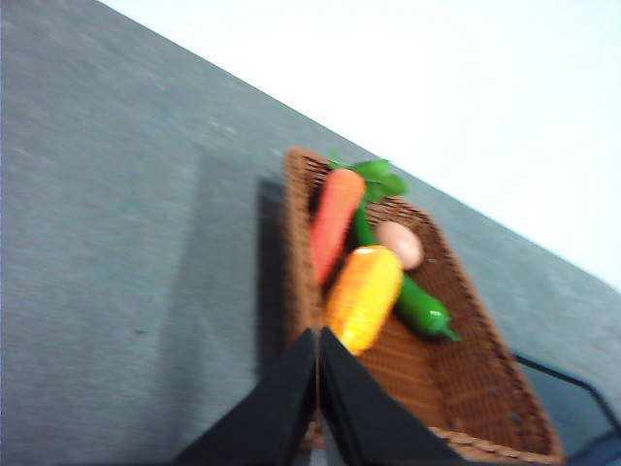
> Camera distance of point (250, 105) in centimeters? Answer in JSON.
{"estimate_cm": 64.7}
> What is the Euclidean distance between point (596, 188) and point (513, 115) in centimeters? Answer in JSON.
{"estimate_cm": 27.3}
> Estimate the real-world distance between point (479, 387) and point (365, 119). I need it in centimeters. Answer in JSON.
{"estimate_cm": 53.2}
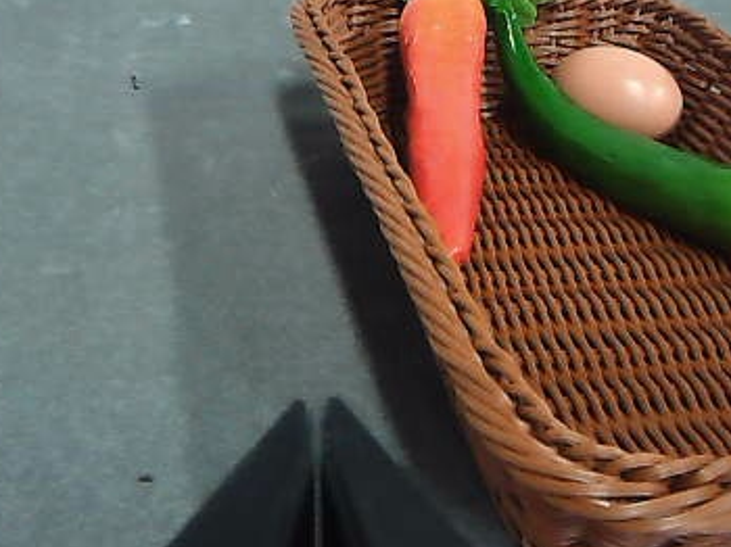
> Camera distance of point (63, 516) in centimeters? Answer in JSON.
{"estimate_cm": 25.9}
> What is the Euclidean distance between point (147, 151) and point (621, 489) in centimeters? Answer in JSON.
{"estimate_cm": 27.7}
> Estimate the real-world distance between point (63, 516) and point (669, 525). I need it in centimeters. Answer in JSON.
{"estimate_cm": 15.4}
